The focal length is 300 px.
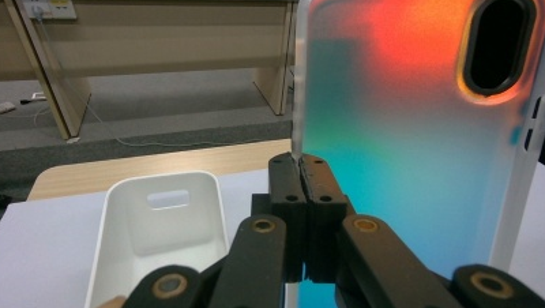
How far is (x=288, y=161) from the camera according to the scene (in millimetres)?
106

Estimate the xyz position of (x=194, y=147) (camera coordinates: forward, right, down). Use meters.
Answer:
(1.641, -0.435, -0.033)

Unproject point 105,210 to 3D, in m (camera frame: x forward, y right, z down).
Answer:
(0.242, -0.138, 0.047)

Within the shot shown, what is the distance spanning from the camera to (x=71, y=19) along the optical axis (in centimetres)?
132.1

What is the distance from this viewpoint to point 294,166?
0.330ft

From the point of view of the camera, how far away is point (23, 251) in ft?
1.015

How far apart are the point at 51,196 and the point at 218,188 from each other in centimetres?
28.9

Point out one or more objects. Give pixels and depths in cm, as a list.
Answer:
- case [417, 131]: 14.1 cm

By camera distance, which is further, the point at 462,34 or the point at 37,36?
the point at 37,36

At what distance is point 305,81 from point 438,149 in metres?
0.076

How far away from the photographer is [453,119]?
141 mm

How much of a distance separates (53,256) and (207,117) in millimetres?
1648

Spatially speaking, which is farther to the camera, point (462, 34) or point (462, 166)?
point (462, 166)

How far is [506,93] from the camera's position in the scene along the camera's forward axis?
0.448 ft

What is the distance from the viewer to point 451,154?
147 millimetres

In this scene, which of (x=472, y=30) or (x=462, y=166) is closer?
(x=472, y=30)

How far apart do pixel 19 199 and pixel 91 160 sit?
36.2cm

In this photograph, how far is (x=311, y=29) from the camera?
11.4 centimetres
